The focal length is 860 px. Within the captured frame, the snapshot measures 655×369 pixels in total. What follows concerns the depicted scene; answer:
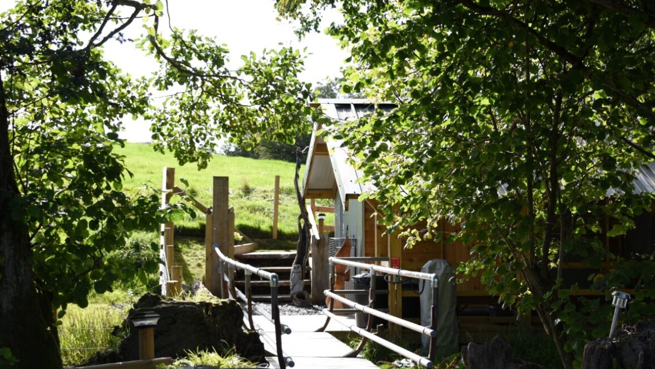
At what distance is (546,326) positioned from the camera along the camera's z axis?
26.3ft

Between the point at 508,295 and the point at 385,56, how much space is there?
2.61 metres

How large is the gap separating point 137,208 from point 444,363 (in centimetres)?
491

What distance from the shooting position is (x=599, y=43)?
7.12 meters

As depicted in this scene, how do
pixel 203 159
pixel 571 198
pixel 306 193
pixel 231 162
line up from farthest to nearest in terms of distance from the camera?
pixel 231 162
pixel 306 193
pixel 203 159
pixel 571 198

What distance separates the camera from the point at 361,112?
49.6ft

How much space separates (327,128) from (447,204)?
4.90ft

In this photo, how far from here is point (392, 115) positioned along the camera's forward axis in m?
7.40

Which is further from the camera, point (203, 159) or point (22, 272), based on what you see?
point (203, 159)

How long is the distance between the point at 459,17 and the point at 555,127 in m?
1.33

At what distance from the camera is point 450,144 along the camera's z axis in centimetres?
762

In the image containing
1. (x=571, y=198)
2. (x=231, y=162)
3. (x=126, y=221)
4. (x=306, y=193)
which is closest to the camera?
(x=126, y=221)

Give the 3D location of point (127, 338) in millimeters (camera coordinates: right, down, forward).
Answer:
(-1991, 1529, 8638)

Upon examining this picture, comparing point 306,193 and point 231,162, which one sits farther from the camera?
point 231,162

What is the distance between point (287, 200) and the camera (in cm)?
3822

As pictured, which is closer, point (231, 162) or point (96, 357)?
point (96, 357)

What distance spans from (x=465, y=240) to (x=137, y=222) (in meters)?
2.84

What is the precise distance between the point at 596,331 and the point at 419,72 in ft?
9.87

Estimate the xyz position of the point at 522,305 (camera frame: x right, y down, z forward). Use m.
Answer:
(1.82, 1.13, 7.98)

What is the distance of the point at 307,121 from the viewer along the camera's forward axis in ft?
30.7

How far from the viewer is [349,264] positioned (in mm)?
11580

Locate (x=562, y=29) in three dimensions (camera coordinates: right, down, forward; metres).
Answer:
(2.04, -1.34, 7.36)

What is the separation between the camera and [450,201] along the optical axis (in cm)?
773
